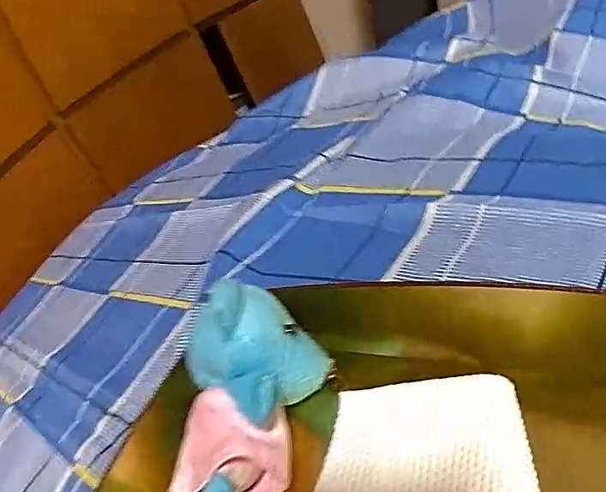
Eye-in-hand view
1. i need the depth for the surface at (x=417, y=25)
Looks like 30.4 in.
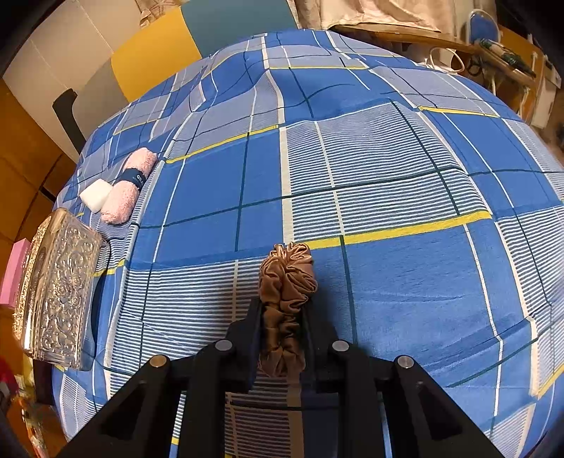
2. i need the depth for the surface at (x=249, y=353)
Looks like 3.0 in.
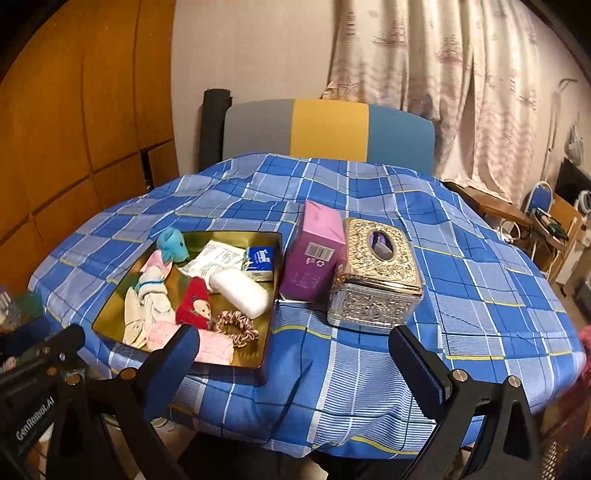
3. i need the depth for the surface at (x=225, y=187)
Looks like 29.1 in.
